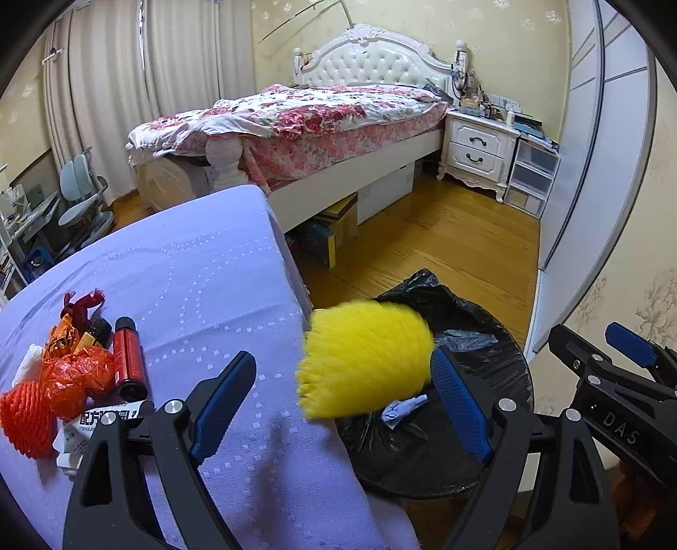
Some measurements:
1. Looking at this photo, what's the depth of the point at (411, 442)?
30.2 centimeters
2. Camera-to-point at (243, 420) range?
12.0 centimeters
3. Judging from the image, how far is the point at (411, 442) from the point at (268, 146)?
72.4 centimeters
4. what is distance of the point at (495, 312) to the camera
89.6 centimeters
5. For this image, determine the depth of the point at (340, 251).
116.2 centimeters
